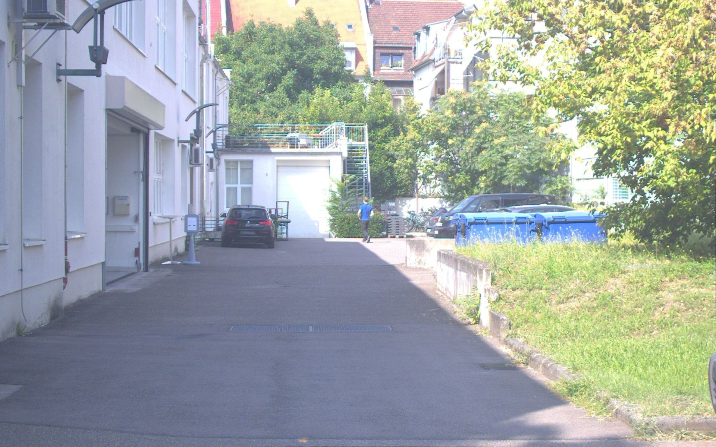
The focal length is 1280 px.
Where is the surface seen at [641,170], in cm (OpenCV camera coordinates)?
(399, -68, 1786)

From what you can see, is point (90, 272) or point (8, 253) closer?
point (8, 253)

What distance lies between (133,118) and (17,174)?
34.4 ft

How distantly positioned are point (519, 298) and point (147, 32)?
573 inches

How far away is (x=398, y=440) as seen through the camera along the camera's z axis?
8.61 m

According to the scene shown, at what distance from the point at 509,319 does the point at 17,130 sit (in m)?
6.02

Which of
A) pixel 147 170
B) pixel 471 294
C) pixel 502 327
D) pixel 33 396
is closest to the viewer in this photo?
pixel 33 396

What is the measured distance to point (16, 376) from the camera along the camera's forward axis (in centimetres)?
1124

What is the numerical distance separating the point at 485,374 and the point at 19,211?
5721mm

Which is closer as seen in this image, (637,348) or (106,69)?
(637,348)

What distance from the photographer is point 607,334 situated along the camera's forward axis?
1362 centimetres

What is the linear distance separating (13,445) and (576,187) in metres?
55.4

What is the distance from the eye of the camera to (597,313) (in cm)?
1483

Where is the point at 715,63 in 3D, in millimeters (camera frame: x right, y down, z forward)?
(3958, -1705, 14077)

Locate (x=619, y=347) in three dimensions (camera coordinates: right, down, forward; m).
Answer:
(2.54, 1.23, 12.33)

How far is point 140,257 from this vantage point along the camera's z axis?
28.7 meters

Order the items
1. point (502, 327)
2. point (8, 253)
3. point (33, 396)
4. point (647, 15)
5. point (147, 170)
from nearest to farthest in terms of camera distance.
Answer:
point (33, 396) → point (8, 253) → point (502, 327) → point (647, 15) → point (147, 170)

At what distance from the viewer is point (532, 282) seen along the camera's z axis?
53.6 ft

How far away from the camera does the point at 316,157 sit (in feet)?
191

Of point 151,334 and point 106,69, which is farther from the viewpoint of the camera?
point 106,69

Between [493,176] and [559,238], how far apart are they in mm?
44106

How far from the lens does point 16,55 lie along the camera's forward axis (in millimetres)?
14334

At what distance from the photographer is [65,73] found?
17172 mm
